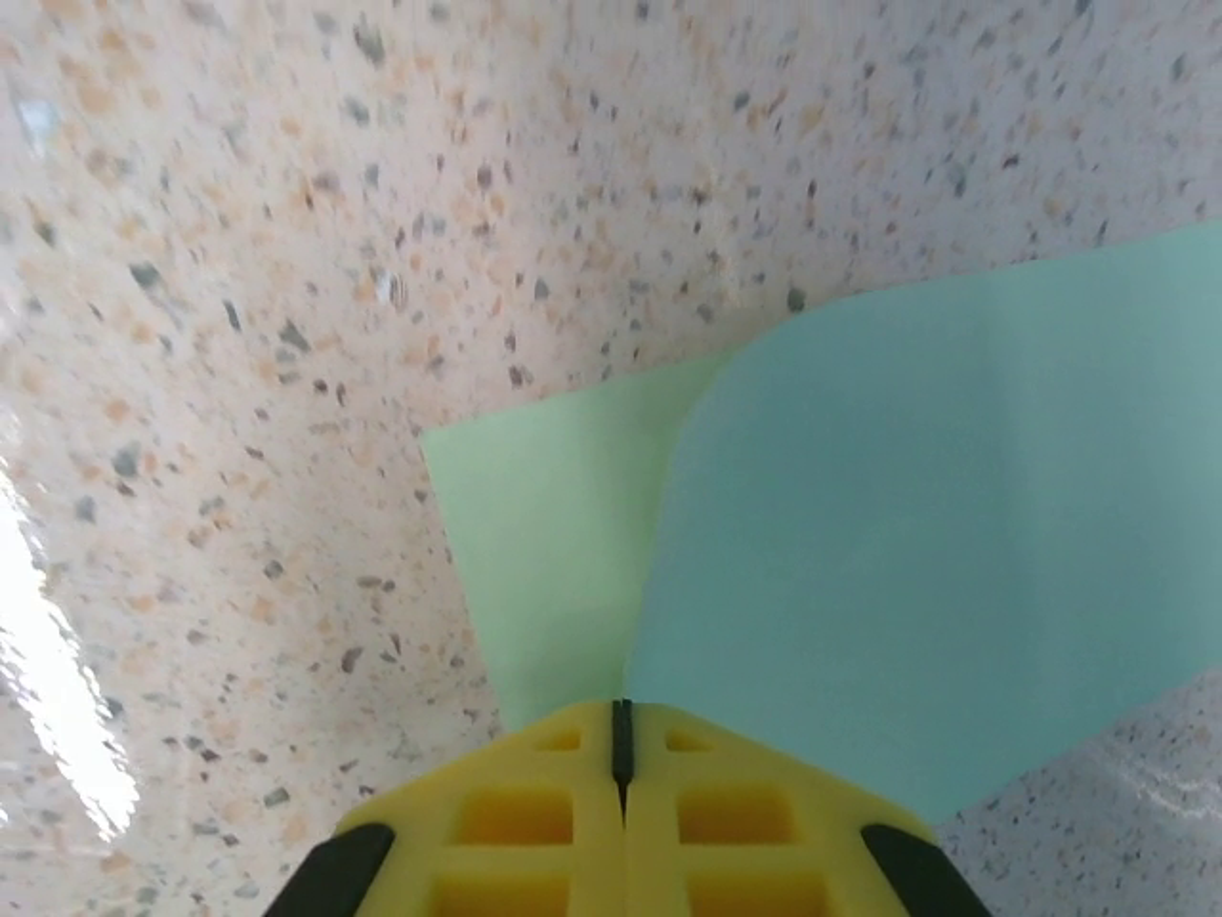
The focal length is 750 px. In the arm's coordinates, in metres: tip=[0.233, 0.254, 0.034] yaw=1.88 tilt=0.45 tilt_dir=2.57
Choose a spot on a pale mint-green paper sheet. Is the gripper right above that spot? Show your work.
Pale mint-green paper sheet: pixel (940, 545)
Spot straight below the gripper: (563, 658)
Gap right in the image: about 0.073 m
Gap up in the image: about 0.011 m
Image right, in the arm's axes = (cos(yaw), sin(yaw)) = (cos(1.88), sin(1.88)) = (-0.304, 0.953)
Image up, in the arm's axes = (-sin(yaw), cos(yaw)) = (-0.953, -0.304)
Move = gap right * image right + gap up * image up = 0.073 * (-0.304, 0.953) + 0.011 * (-0.953, -0.304) = (-0.033, 0.066) m
Target = tip + move = (0.233, 0.254) + (-0.033, 0.066) = (0.200, 0.320) m
Distance to move = sqrt((-0.033)^2 + 0.066^2) = 0.074 m
Lined up (within 0.02 m)? 0.074 >= 0.02, so no
